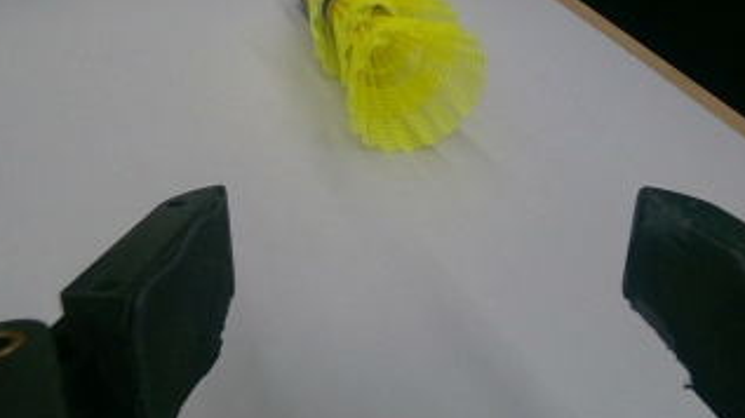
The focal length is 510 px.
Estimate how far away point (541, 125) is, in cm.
29.4
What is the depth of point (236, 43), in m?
0.26
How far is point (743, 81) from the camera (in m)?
1.40
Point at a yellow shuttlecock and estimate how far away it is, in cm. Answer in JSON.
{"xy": [393, 45], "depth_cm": 23.9}
